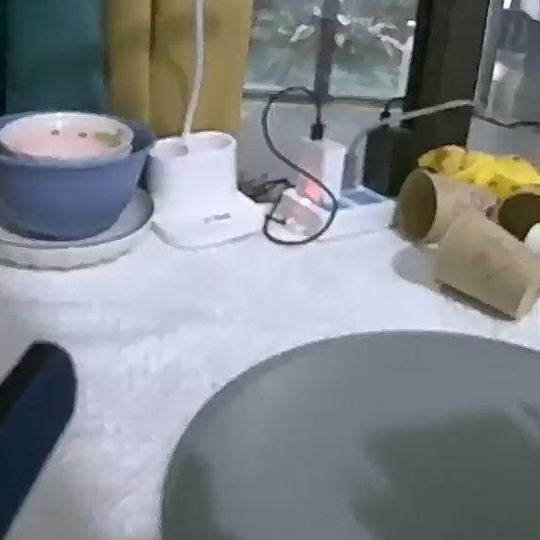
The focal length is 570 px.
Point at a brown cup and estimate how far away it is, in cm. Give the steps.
Location: (430, 199)
Edge pixels: (433, 242), (452, 178)
Apparent span = sqrt((452 - 433)**2 + (242 - 178)**2) = 67 px
Actual span ~ 6.6 cm
Distance = focal length * actual span / apparent span = 570 * 6.6 / 67 = 56.1 cm
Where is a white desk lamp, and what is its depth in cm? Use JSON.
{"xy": [193, 170], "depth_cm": 53.0}
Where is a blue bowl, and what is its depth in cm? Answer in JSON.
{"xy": [54, 199], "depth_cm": 42.0}
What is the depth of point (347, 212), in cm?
56.4
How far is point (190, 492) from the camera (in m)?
0.25
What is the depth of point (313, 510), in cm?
24.9
